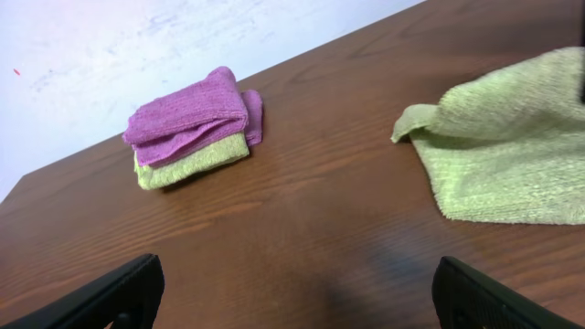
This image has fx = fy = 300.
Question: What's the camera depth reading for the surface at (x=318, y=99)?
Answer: 44.8 cm

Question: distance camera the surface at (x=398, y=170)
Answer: 29.8 cm

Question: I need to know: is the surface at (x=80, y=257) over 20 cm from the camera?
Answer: Yes

